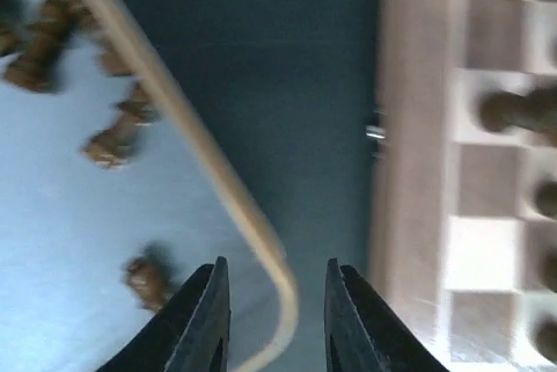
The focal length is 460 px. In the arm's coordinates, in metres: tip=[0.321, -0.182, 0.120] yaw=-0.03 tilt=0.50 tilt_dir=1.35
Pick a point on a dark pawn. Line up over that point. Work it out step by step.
Dark pawn: at (556, 343)
Where the gripper would land: (264, 239)
Gap right in the image ≈ 0.120 m
Gap up in the image ≈ -0.048 m
Image right, in the arm's axes = (cos(yaw), sin(yaw)) = (cos(-0.03), sin(-0.03)) = (1.000, -0.030)
Image up, in the arm's axes = (-sin(yaw), cos(yaw)) = (0.030, 1.000)
Move = gap right × image right + gap up × image up = 0.120 × (1.000, -0.030) + (-0.048) × (0.030, 1.000) = (0.119, -0.052) m
Goal = tip + move = (0.321, -0.182) + (0.119, -0.052) = (0.440, -0.234) m
Distance to move = √(0.119² + (-0.052)²) = 0.130 m
Lined up already (within 0.02 m)? 0.130 ≥ 0.02, so no
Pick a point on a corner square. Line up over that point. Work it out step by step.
Corner square: at (481, 320)
Where the gripper would land: (264, 239)
Gap right in the image ≈ 0.092 m
Gap up in the image ≈ -0.041 m
Image right, in the arm's axes = (cos(yaw), sin(yaw)) = (cos(-0.03), sin(-0.03)) = (1.000, -0.030)
Image up, in the arm's axes = (-sin(yaw), cos(yaw)) = (0.030, 1.000)
Move = gap right × image right + gap up × image up = 0.092 × (1.000, -0.030) + (-0.041) × (0.030, 1.000) = (0.091, -0.044) m
Goal = tip + move = (0.321, -0.182) + (0.091, -0.044) = (0.412, -0.226) m
Distance to move = √(0.091² + (-0.044)²) = 0.101 m
Lined up already (within 0.02 m)? 0.101 ≥ 0.02, so no
